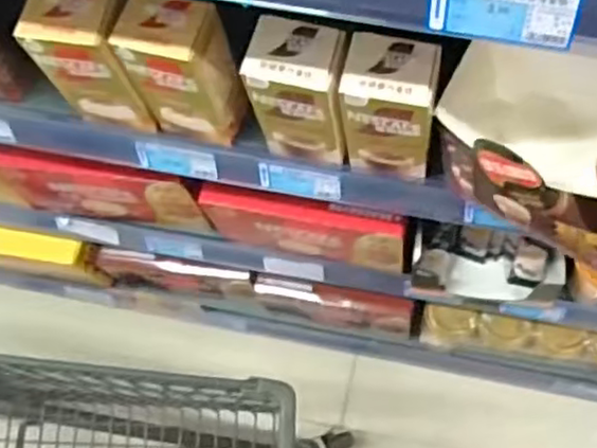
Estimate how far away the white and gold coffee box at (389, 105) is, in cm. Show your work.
Opposite edges: (389, 34), (389, 174)
Actual size: about 11.9 cm
Size in the image = 174 - 34 = 140 px
Focal length: about 700 px
Depth = focal length * actual size / size in the image = 700 * 11.9 / 140 = 59.5 cm
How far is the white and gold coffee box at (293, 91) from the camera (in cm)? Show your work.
Opposite edges: (295, 19), (295, 159)
Actual size: about 12.1 cm
Size in the image = 159 - 19 = 140 px
Depth = focal length * actual size / size in the image = 700 * 12.1 / 140 = 60.5 cm
